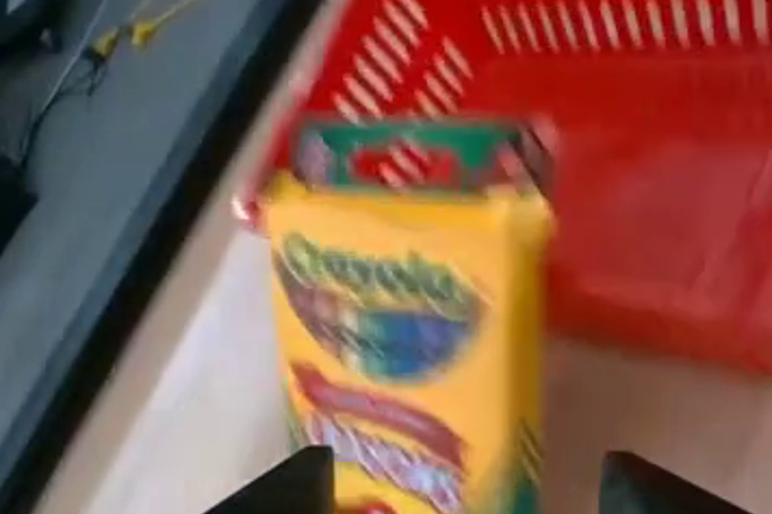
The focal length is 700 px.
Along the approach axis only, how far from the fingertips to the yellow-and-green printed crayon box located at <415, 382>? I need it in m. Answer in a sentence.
In the pointing direction, the distance still to close between the jaws and the yellow-and-green printed crayon box located at <415, 382> is 0.044 m.
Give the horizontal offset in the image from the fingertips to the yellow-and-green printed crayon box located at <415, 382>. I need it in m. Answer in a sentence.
The TCP must translate sideways to align with the yellow-and-green printed crayon box located at <415, 382>, by 0.007 m to the left.
